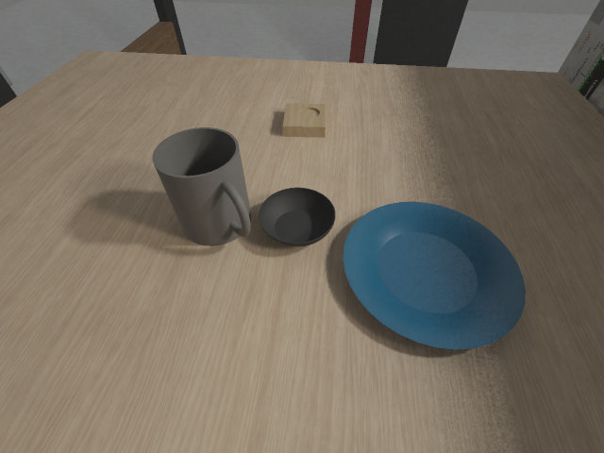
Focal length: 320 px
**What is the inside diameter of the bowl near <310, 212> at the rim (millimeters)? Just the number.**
92

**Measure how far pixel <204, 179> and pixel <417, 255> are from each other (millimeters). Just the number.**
255

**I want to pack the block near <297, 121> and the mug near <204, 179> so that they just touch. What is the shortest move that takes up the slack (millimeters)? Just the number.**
164

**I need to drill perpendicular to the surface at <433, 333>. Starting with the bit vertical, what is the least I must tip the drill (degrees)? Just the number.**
17

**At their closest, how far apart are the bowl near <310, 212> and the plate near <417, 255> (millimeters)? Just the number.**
20

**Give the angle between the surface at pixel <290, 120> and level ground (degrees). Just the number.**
0

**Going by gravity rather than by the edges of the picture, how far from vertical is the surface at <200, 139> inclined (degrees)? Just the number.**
0

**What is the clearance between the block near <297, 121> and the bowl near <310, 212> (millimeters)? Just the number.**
160

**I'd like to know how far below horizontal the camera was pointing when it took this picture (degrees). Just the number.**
49

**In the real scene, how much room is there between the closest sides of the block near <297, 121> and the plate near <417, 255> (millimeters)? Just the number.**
194

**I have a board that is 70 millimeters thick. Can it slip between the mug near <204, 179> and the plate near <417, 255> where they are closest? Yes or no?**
Yes.

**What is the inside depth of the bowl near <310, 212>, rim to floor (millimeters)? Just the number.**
25

